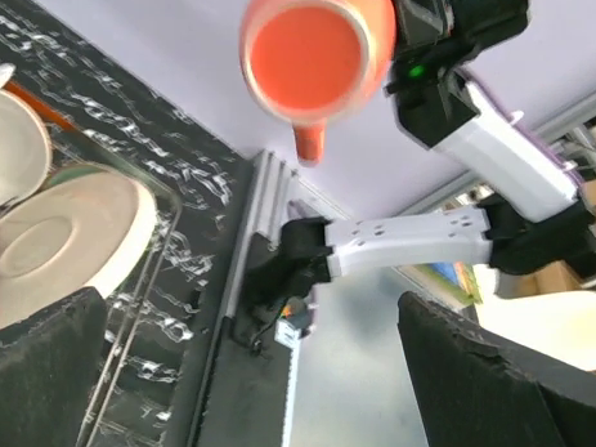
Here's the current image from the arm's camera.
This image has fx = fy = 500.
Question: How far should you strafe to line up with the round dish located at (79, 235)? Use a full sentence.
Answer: To be in line with the round dish located at (79, 235), the fingertips should slide 144 millimeters to the left.

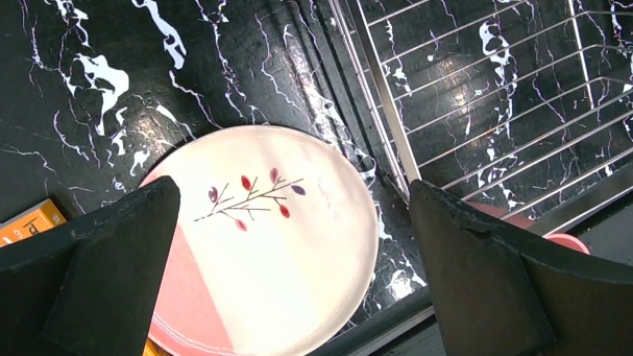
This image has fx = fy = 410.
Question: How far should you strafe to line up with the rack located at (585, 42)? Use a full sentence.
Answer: To be in line with the rack located at (585, 42), the fingertips should slide 267 millimeters to the right.

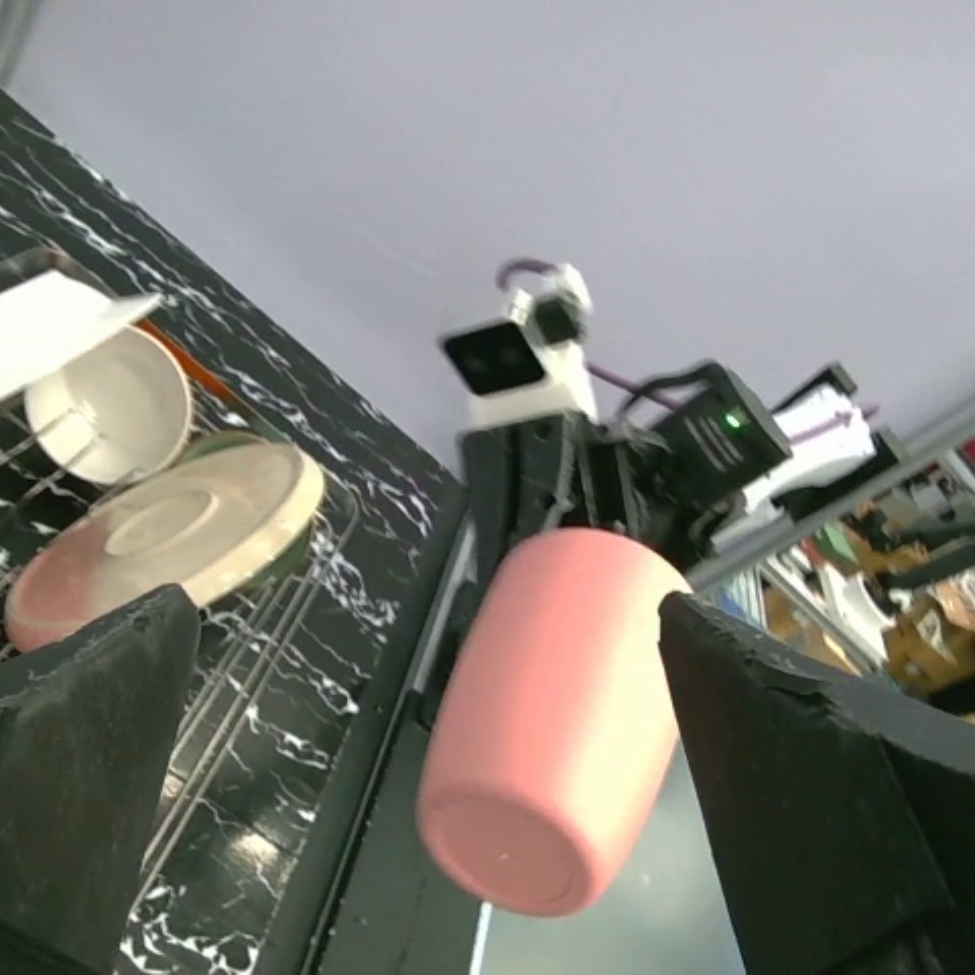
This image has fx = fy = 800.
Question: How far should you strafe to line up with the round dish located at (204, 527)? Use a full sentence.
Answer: To be in line with the round dish located at (204, 527), the fingertips should slide 136 millimeters to the left.

